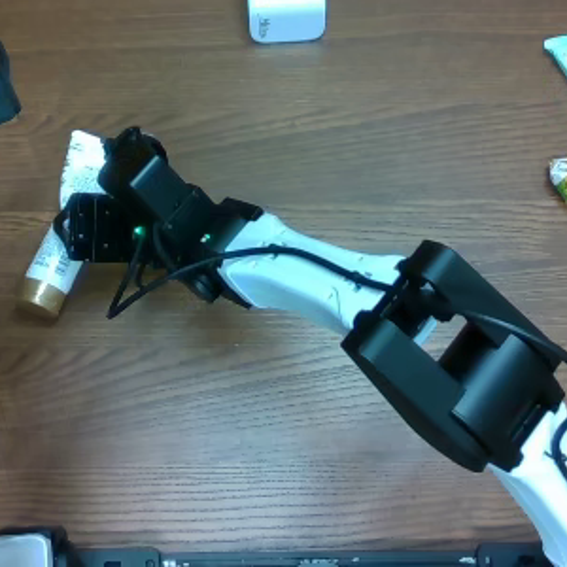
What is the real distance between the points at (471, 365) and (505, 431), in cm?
4.5
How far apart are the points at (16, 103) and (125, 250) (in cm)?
33.8
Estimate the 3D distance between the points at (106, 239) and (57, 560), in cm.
29.1
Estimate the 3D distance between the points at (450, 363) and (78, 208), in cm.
41.7
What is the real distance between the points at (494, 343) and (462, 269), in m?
0.05
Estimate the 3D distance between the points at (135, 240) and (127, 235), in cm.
1.2
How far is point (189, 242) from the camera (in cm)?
74.6
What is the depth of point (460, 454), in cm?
53.9
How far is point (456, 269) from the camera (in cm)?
53.2
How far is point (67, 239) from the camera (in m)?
0.87
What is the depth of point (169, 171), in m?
0.72
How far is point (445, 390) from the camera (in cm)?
52.2
